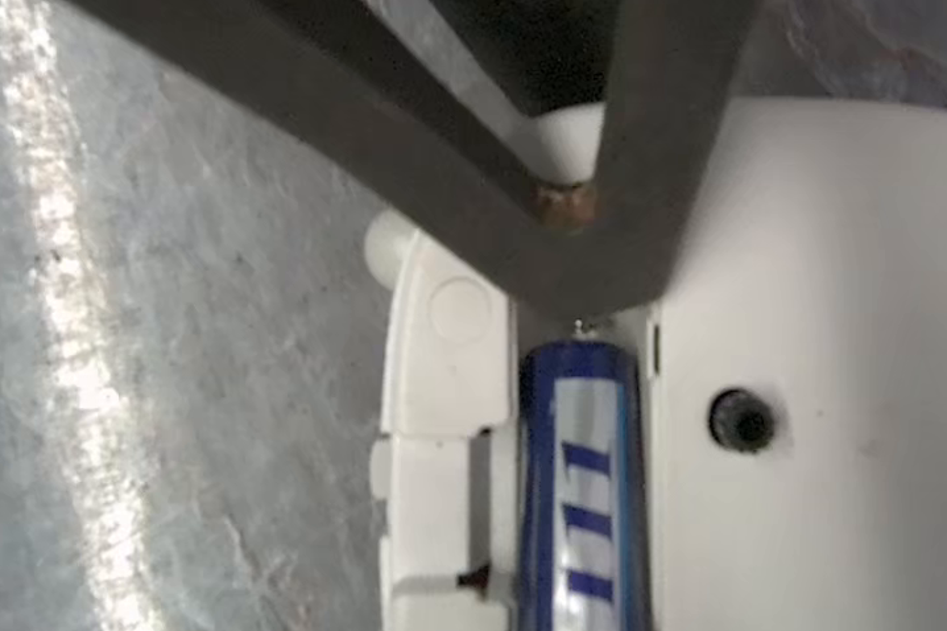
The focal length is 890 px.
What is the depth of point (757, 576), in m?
0.099
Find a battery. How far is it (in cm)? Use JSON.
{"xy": [580, 563], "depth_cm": 9.6}
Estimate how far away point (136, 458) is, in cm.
13.4
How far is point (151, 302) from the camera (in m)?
0.134
